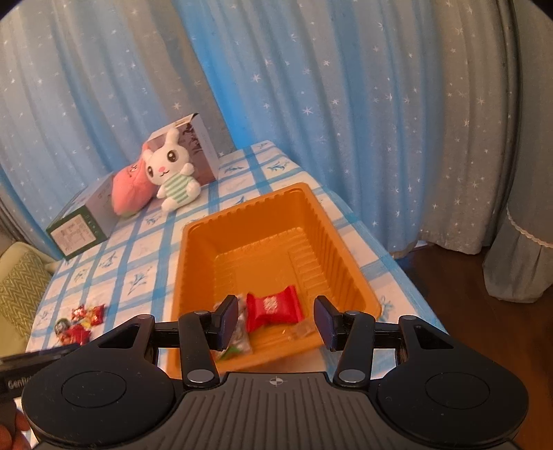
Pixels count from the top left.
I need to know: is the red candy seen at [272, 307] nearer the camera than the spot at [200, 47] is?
Yes

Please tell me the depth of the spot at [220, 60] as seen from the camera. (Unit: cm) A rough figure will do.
69 centimeters

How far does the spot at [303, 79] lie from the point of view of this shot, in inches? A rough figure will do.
28 inches

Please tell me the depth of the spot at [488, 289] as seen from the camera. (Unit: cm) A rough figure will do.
93 centimeters

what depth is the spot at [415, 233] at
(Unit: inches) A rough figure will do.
45 inches

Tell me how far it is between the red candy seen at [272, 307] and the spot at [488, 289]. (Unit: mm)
1221 millimeters

